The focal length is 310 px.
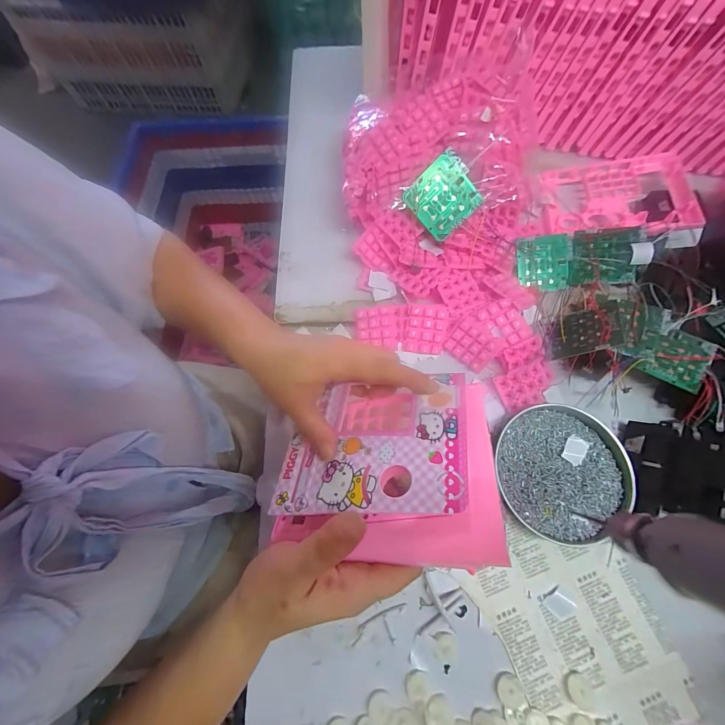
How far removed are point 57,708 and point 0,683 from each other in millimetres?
47

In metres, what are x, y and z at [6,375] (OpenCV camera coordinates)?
(-0.185, 0.007, 0.161)

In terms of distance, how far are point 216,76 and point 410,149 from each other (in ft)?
5.356

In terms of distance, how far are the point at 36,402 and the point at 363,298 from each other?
0.315 metres

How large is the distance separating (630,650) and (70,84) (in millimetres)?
2594

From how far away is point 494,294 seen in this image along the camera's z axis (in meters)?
0.394

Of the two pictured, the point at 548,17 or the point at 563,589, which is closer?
the point at 563,589

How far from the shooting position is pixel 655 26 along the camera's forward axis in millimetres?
338

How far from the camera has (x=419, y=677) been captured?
11.21 inches

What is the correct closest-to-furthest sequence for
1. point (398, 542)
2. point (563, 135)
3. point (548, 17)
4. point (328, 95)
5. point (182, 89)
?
point (398, 542) < point (548, 17) < point (563, 135) < point (328, 95) < point (182, 89)

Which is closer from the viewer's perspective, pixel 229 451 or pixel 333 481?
pixel 333 481

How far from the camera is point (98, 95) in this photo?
1.520 m

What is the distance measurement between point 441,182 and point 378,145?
0.097m

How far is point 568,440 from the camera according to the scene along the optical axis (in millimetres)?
342

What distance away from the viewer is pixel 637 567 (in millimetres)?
309

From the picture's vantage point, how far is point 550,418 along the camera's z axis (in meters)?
0.352

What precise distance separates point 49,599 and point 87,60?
87.96 inches

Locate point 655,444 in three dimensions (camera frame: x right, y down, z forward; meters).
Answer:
(0.310, 0.087, 0.329)

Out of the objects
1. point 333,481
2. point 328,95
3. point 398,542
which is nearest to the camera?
point 398,542

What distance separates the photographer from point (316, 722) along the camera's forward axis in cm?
27.8

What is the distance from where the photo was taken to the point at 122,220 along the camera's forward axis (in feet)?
0.869

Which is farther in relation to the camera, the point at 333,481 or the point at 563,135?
the point at 563,135

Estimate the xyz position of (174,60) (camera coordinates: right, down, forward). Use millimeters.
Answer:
(-829, -1332, 1371)
